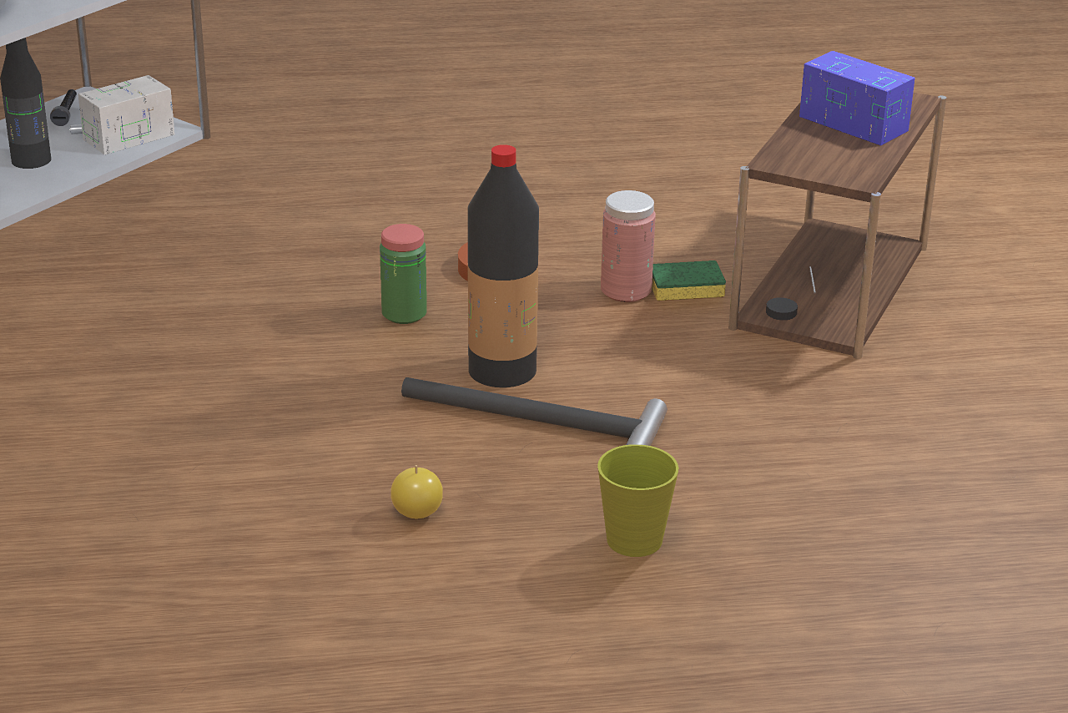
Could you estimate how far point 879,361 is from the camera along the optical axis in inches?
100.39

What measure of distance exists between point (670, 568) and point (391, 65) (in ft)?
4.87

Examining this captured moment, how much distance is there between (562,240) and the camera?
2.83 meters

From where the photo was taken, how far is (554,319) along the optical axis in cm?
263.4

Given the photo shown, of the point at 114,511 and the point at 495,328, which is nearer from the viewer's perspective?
the point at 114,511

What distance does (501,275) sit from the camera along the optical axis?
2.40m

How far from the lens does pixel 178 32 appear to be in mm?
3504

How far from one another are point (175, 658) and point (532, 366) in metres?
0.67

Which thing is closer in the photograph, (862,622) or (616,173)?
(862,622)

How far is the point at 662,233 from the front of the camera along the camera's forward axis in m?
2.85

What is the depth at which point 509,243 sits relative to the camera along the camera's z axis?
2.38 metres

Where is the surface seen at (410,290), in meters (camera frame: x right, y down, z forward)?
(-0.164, -0.088, 2.587)

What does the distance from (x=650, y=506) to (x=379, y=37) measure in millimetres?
1600

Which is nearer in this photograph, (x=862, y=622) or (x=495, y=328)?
(x=862, y=622)

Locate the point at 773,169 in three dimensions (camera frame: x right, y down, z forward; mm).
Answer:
(307, -240, 2497)

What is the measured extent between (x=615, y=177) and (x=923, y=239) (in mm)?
492

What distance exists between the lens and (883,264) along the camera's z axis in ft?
9.04
